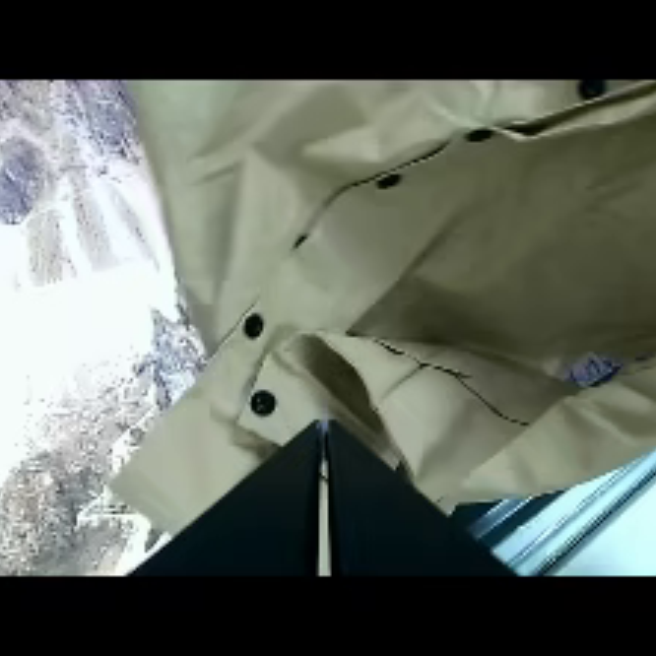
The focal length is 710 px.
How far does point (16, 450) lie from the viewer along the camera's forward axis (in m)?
0.403

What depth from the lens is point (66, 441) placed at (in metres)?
0.411

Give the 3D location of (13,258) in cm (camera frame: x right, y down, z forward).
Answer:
(-19.9, -4.4, 44.5)

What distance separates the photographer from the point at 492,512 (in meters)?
0.578

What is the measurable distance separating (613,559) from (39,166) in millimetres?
546

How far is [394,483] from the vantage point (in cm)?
14.1

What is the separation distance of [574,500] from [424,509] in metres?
0.536

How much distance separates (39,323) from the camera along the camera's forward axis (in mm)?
433

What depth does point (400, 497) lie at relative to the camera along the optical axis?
0.445ft

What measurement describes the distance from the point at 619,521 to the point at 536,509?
3.40 inches

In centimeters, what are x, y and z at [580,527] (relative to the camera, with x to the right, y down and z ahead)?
(21.5, 17.0, 60.8)

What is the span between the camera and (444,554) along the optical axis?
0.392ft

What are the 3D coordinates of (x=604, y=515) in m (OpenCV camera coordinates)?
(0.241, 0.164, 0.625)

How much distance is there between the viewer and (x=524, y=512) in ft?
1.940

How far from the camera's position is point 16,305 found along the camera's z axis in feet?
1.418
